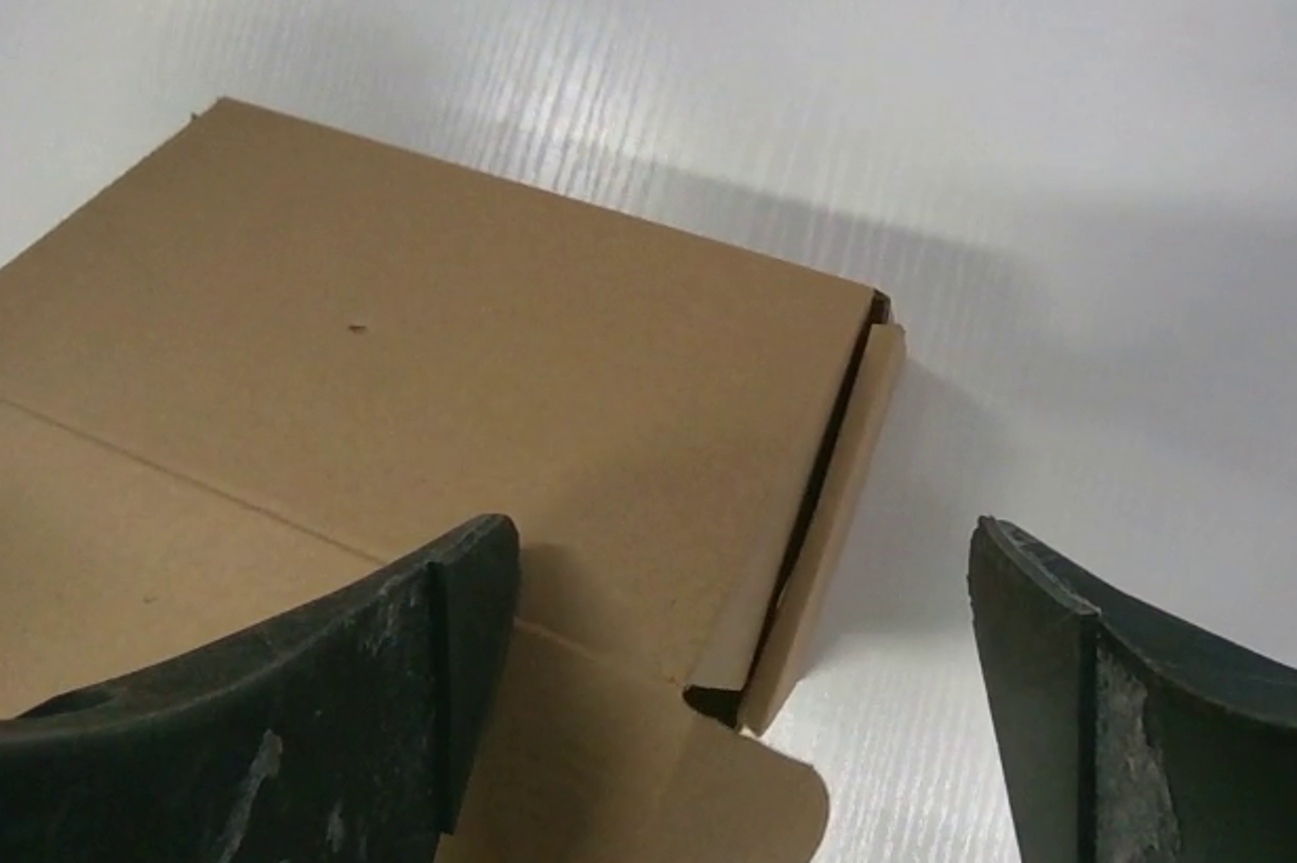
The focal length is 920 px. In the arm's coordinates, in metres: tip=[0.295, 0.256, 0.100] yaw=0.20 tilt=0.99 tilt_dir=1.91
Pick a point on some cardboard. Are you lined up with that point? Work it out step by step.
Cardboard: pixel (335, 346)
Spot straight below the gripper: (753, 540)
Gap right in the image ≈ -0.086 m
Gap up in the image ≈ 0.037 m
Image right, in the arm's axes = (cos(yaw), sin(yaw)) = (cos(0.20), sin(0.20)) = (0.980, 0.199)
Image up, in the arm's axes = (-sin(yaw), cos(yaw)) = (-0.199, 0.980)
Move = gap right × image right + gap up × image up = -0.086 × (0.980, 0.199) + 0.037 × (-0.199, 0.980) = (-0.092, 0.019) m
Target = tip + move = (0.295, 0.256) + (-0.092, 0.019) = (0.203, 0.275) m
Length of the move = √((-0.092)² + 0.019²) = 0.094 m
Lined up (within 0.02 m)? 0.094 ≥ 0.02, so no
